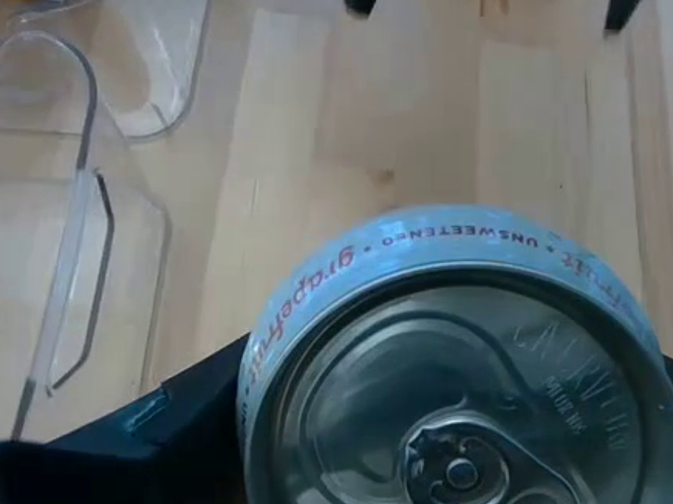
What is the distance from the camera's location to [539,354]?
69 millimetres

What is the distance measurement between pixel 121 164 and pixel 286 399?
23.1cm

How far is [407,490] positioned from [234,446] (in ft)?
0.091

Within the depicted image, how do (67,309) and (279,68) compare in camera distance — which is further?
(279,68)

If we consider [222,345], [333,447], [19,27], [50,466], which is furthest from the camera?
[19,27]

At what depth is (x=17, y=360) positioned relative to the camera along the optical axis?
0.239 meters

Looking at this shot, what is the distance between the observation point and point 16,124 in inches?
10.79

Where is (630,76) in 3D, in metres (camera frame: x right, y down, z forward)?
(0.172, -0.103, 0.283)

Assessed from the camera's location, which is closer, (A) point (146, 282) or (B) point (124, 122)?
(A) point (146, 282)

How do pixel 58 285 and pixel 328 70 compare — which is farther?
pixel 328 70

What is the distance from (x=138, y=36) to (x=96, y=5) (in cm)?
3.2

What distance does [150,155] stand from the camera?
269 millimetres

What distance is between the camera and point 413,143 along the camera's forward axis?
0.271 metres

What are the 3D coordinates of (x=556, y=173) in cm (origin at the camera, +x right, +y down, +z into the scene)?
(12.0, -4.2, 26.5)

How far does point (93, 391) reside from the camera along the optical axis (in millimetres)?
235

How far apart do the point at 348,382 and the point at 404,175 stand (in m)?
0.206

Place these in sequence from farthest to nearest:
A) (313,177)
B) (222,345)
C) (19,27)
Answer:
(19,27) → (313,177) → (222,345)

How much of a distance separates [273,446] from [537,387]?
39mm

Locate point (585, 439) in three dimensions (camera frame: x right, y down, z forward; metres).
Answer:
(0.036, 0.027, 0.069)

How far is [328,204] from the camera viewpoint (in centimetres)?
26.1

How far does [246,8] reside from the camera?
295mm

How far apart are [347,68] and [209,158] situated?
0.302ft

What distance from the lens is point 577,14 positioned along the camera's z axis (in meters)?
0.295
